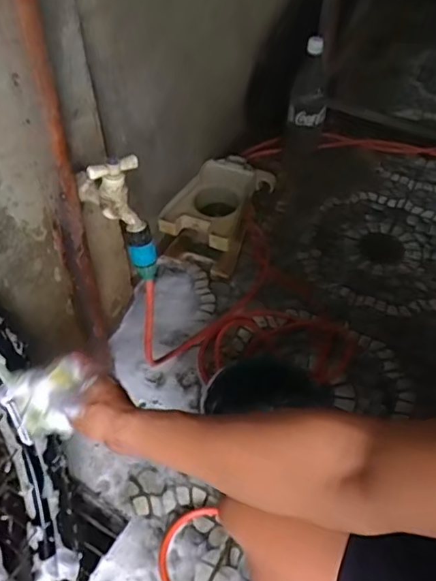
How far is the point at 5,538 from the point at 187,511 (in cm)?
26.6

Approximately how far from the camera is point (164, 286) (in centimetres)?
106.0

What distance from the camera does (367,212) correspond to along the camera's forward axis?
4.004ft

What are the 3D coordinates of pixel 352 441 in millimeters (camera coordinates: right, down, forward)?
(99, 112, 390)

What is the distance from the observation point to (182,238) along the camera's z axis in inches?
45.36

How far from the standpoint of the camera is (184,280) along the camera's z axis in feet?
3.56

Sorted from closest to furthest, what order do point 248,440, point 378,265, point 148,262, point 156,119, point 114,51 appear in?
1. point 248,440
2. point 148,262
3. point 114,51
4. point 156,119
5. point 378,265

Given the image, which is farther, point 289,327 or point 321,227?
point 321,227

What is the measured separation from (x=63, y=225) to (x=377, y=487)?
45.6 centimetres

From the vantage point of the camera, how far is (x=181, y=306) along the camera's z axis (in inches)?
40.91

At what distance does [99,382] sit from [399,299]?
0.69m

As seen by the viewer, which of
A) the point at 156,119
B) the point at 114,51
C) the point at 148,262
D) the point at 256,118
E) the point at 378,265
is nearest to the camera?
the point at 148,262

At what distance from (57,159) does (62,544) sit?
1.604 feet

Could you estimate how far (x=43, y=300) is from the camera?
0.76 m

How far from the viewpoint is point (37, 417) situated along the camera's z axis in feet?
1.99

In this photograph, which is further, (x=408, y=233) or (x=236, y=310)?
(x=408, y=233)

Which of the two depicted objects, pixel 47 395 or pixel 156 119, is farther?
pixel 156 119

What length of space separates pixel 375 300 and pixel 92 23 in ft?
2.33

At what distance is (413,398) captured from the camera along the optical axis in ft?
2.98

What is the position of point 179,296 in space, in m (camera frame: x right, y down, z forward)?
(-0.078, 0.012, 1.052)

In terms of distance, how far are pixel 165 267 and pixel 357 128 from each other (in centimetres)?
74.4

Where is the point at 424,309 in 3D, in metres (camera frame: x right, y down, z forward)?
(0.404, 0.037, 1.029)

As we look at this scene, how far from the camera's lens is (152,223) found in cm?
104.7
